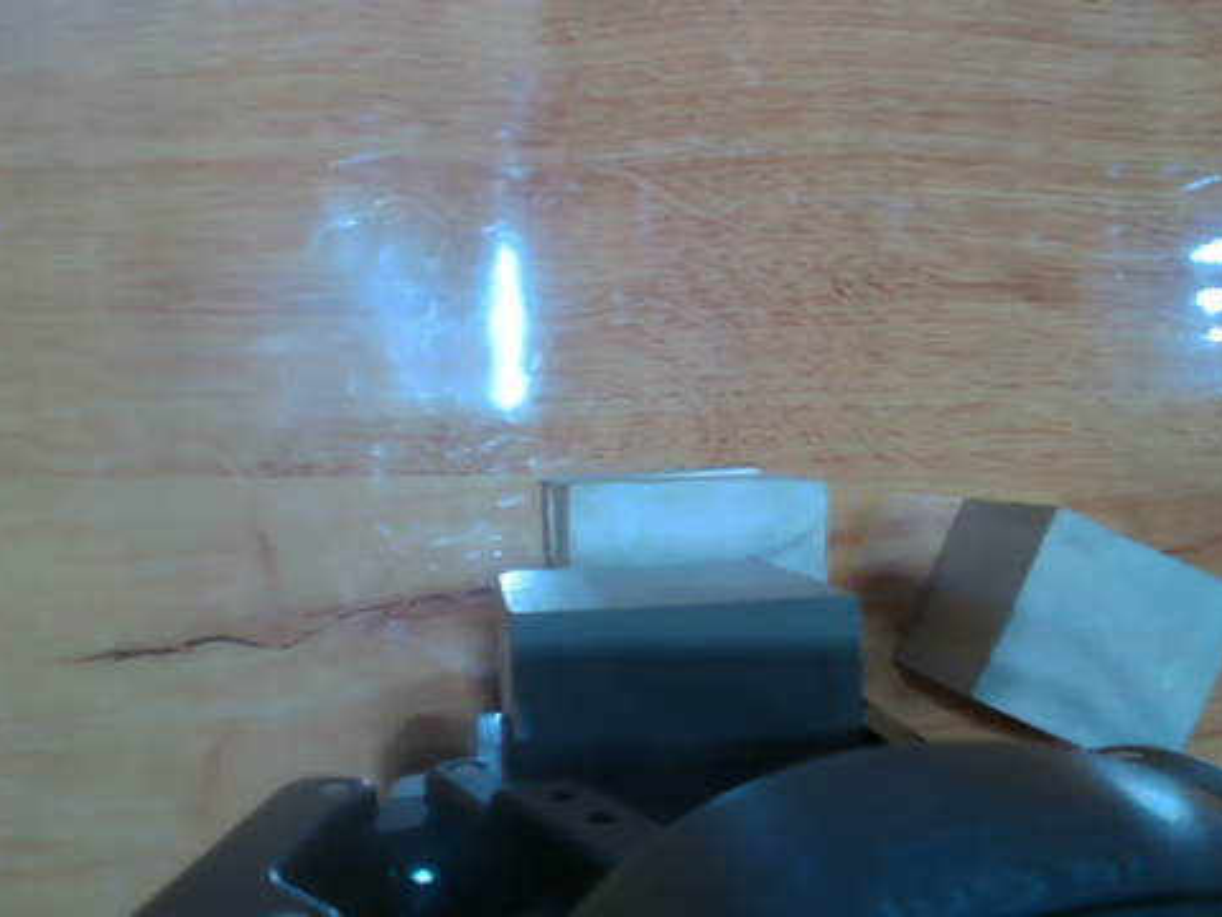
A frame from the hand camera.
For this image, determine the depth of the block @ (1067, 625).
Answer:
31.3 centimeters
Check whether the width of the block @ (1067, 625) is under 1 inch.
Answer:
No
